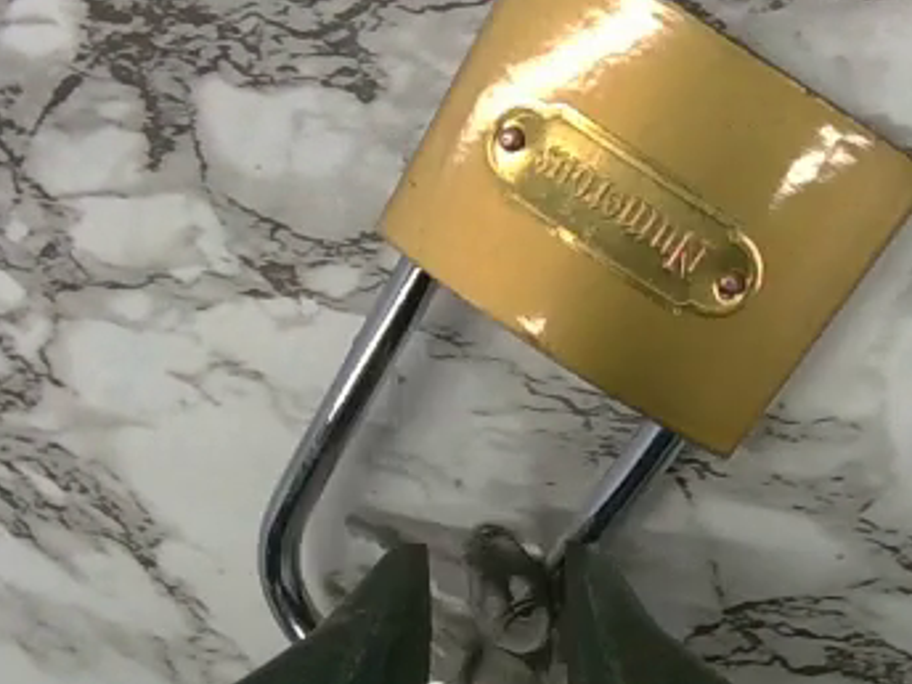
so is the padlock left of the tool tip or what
No.
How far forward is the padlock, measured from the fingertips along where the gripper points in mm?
Approximately 25 mm.
